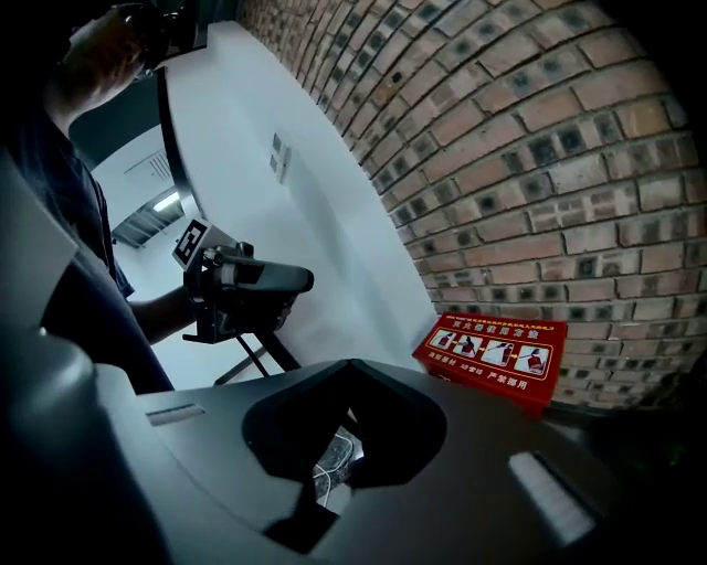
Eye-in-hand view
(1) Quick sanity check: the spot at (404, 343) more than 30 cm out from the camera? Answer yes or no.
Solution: Yes.
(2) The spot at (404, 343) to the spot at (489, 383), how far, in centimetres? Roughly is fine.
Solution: 33 cm.
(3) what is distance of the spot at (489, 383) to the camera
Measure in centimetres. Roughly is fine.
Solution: 25 cm.
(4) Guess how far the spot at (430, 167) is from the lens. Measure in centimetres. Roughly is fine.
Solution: 34 cm.
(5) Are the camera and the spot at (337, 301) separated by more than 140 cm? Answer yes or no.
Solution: No.
